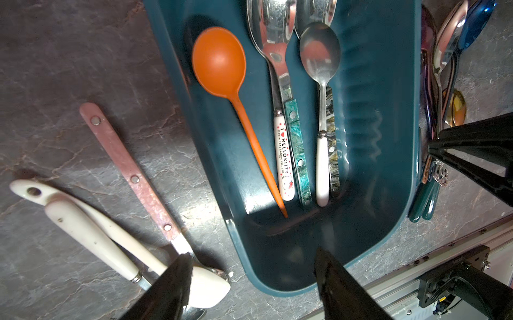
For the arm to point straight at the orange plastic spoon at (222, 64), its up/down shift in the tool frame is 9 cm up.
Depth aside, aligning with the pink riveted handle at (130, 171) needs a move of 9 cm left and 2 cm up.
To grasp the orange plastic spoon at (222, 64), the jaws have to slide left.
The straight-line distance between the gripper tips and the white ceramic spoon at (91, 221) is 13 cm.
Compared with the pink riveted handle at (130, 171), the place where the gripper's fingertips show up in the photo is lower.
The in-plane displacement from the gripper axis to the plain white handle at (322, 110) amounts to 7 cm right and 5 cm up.
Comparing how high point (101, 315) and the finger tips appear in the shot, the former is lower.
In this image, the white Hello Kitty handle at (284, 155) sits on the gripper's right.
